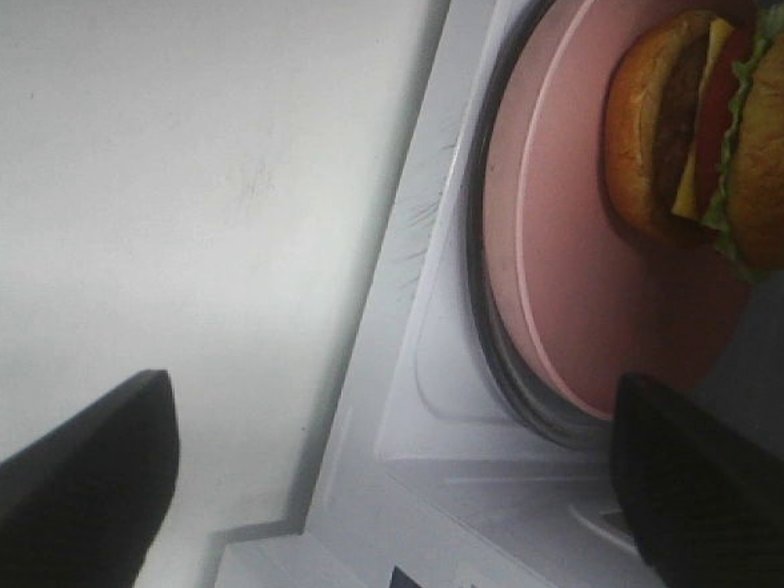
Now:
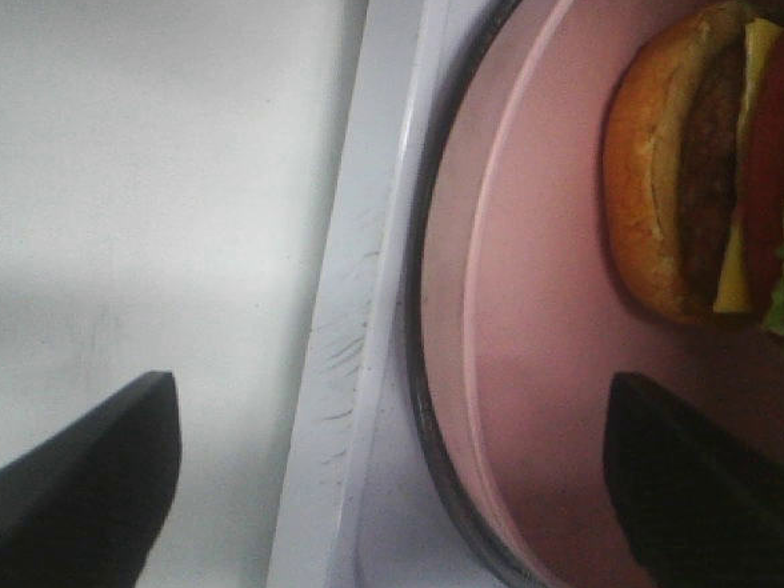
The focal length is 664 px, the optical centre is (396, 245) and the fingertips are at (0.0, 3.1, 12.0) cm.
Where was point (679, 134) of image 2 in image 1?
[660, 91]
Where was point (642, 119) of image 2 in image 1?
[637, 79]
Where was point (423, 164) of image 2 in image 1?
[490, 90]
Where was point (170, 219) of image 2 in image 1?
[309, 109]
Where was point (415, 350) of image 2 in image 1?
[471, 218]
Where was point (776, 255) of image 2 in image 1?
[716, 171]
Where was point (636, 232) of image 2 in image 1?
[625, 159]
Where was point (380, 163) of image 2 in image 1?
[460, 83]
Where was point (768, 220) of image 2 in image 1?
[712, 149]
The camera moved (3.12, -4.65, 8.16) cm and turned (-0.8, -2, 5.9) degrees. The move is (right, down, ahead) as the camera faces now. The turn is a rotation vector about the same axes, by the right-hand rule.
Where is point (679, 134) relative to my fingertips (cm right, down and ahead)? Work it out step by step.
In image 1: (660, 91)
Lens distortion: small
With the camera's turn undone = (660, 91) rotated by (0.8, 2, -5.9) degrees = (670, 51)
Shift in y = 51 − 134 = -83 px
Pixels from centre = 51 − 245 = -194 px
Depth = (focal length × move down − pixels from centre × move ahead) ÷ shift = (664 × (-4.65) − (-194) × 8.16) ÷ (-83) = (-3087.6 − (-1583.04)) ÷ (-83) = -1504.56 ÷ (-83) = 18.1 cm
Right of the camera = (x − centre x) × depth ÷ focal length = (679 − 396) × 18.1 ÷ 664 = 7.7 cm
Down from the camera = (y − centre y) × depth ÷ focal length = (134 − 245) × 18.1 ÷ 664 = -3.0 cm
Offset = (right, down, depth) − fingertips = (7.7, -3.0, 18.1) − (0.0, 3.1, 12.0) = (7.7, -6.1, 6.1) cm
Is that point where the fingertips would close? no
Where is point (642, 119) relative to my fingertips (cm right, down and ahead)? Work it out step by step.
In image 1: (637, 79)
Lens distortion: small
With the camera's turn undone = (637, 79) rotated by (0.8, 2, -5.9) degrees = (645, 41)
Shift in y = 41 − 119 = -78 px
Pixels from centre = 41 − 245 = -204 px
Depth = (focal length × move down − pixels from centre × move ahead) ÷ shift = (664 × (-4.65) − (-204) × 8.16) ÷ (-78) = (-3087.6 − (-1664.64)) ÷ (-78) = -1422.96 ÷ (-78) = 18.2 cm
Right of the camera = (x − centre x) × depth ÷ focal length = (642 − 396) × 18.2 ÷ 664 = 6.7 cm
Down from the camera = (y − centre y) × depth ÷ focal length = (119 − 245) × 18.2 ÷ 664 = -3.5 cm
Offset = (right, down, depth) − fingertips = (6.7, -3.5, 18.2) − (0.0, 3.1, 12.0) = (6.7, -6.6, 6.2) cm
Is that point where the fingertips would close? no
